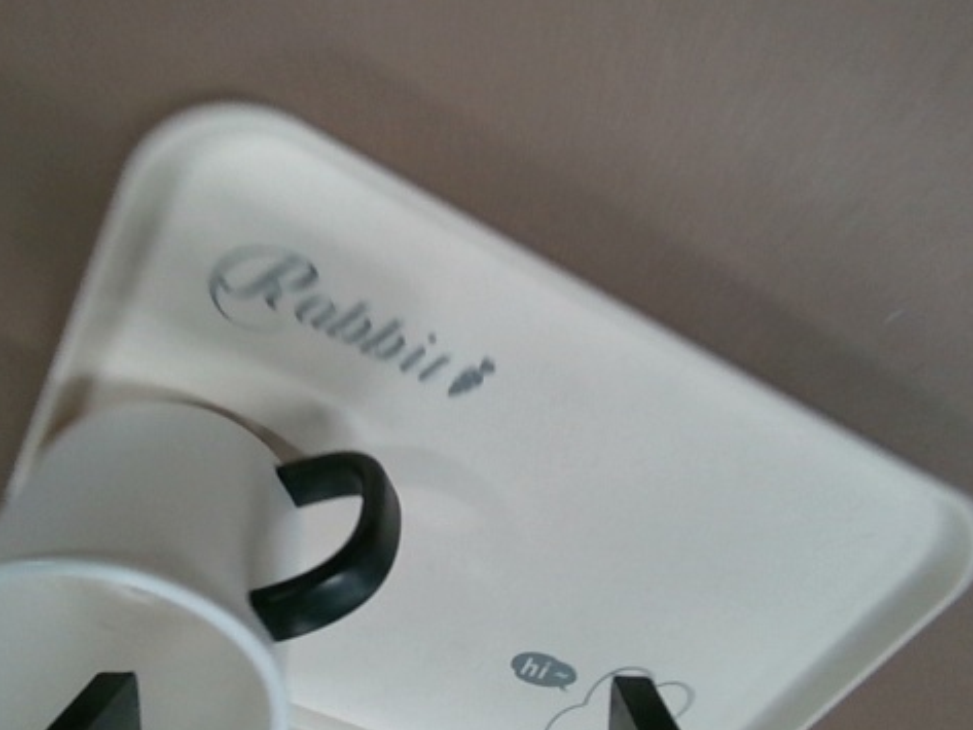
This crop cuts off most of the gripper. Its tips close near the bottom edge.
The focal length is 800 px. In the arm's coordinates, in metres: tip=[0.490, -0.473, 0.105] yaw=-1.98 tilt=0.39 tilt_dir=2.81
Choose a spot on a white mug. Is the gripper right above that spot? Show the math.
White mug: at (110, 617)
Going straight down, the gripper lands at: (376, 590)
Gap right in the image: about -0.089 m
Gap up in the image: about -0.044 m
Image right, in the arm's axes = (cos(yaw), sin(yaw)) = (cos(-1.98), sin(-1.98)) = (-0.398, -0.917)
Image up, in the arm's axes = (-sin(yaw), cos(yaw)) = (0.917, -0.398)
Move = gap right * image right + gap up * image up = -0.089 * (-0.398, -0.917) + (-0.044) * (0.917, -0.398) = (-0.005, 0.099) m
Goal = tip + move = (0.490, -0.473) + (-0.005, 0.099) = (0.485, -0.374) m
Distance to move = sqrt((-0.005)^2 + 0.099^2) = 0.099 m
Lined up (within 0.02 m)? 0.099 >= 0.02, so no
